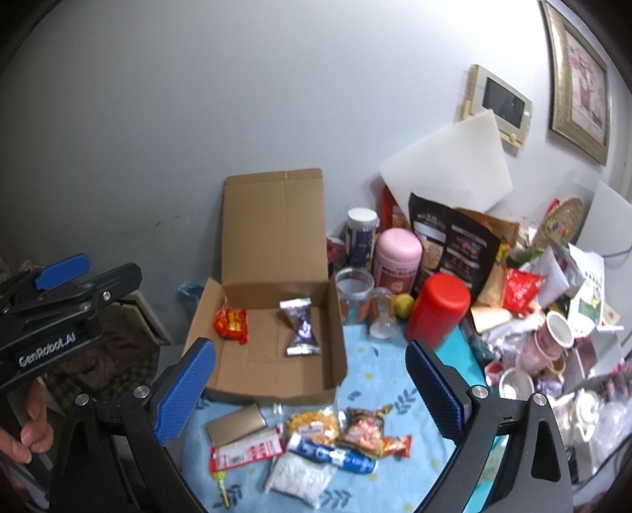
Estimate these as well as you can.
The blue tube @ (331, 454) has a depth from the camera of 0.282 metres.
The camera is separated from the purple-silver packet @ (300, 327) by 0.462 metres.
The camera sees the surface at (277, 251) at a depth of 0.499 metres.
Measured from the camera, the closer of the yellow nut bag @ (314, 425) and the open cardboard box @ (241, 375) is the yellow nut bag.
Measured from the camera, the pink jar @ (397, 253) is 0.487 metres away.
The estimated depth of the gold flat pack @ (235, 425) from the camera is 0.323 metres.
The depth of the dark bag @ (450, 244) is 0.441 metres.
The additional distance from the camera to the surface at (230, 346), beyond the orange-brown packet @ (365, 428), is 0.171 metres.
